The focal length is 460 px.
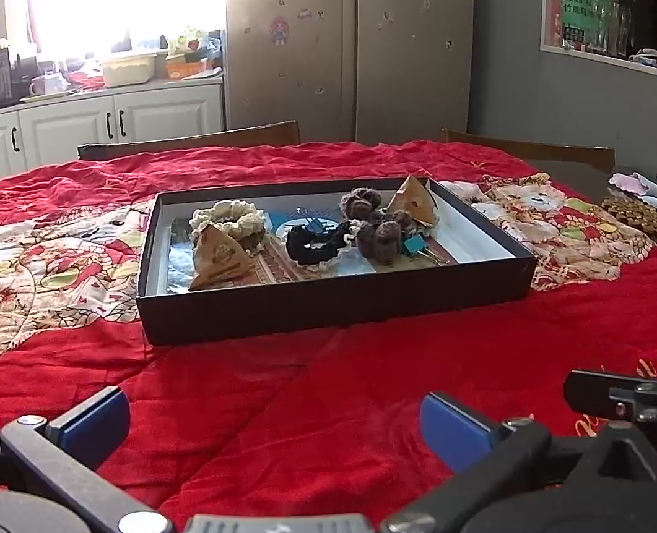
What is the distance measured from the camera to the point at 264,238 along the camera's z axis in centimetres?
43.9

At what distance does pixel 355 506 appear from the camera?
0.202 m

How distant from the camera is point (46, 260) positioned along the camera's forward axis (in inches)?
16.09

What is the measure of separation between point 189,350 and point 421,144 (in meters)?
0.657

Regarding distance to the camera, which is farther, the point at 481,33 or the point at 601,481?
the point at 481,33

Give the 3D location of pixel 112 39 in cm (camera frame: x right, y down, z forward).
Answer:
(-104.8, -115.7, 192.1)

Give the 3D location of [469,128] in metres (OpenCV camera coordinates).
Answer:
(0.590, -0.568, 1.795)

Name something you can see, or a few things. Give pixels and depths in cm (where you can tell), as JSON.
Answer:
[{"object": "fridge", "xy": [347, 12], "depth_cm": 141.7}, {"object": "brown fuzzy scrunchie", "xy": [375, 222], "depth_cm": 43.7}, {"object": "cream scrunchie", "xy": [222, 218]}, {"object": "teal binder clip", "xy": [418, 247], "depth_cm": 43.9}, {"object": "red quilted cloth", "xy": [259, 383], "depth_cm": 28.2}, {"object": "black scrunchie", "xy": [316, 243], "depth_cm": 43.0}]

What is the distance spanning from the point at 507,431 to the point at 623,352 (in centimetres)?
29.6

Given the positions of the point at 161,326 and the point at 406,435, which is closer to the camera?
the point at 406,435

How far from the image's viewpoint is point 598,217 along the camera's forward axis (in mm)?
563

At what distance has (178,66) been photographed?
183.4 cm

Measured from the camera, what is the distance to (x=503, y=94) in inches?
60.59

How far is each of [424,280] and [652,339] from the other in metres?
0.222

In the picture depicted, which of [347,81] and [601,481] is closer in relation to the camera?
[601,481]

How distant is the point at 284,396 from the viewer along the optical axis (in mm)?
271

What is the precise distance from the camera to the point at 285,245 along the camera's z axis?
0.442 m

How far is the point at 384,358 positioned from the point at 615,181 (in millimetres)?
753
